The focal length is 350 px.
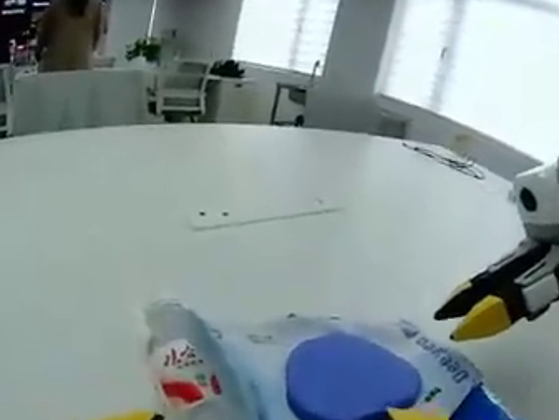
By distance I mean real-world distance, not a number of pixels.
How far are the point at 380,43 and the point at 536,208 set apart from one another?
293.6cm

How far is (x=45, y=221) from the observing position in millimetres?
385

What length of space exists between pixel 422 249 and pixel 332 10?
334.7 cm

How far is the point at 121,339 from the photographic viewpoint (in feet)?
0.819

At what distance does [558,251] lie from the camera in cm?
21.8

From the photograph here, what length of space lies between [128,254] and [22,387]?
0.198 m

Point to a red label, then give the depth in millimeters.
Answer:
(179, 374), 175 millimeters

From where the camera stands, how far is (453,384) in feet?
0.710

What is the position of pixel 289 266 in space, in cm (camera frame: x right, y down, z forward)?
(1.2, 6.6, 40.5)

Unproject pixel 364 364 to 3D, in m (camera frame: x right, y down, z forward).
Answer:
(0.058, 0.102, 0.214)

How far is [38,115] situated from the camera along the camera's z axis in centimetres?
80.4

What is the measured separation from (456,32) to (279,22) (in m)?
2.145

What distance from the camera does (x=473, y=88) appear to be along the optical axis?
2210 mm

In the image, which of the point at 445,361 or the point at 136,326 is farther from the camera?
the point at 136,326

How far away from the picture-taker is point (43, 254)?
322 millimetres

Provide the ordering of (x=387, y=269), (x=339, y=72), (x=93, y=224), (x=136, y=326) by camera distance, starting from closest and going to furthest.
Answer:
1. (x=136, y=326)
2. (x=93, y=224)
3. (x=387, y=269)
4. (x=339, y=72)

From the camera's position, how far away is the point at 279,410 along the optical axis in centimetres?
15.4

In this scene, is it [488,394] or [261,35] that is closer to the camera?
[488,394]
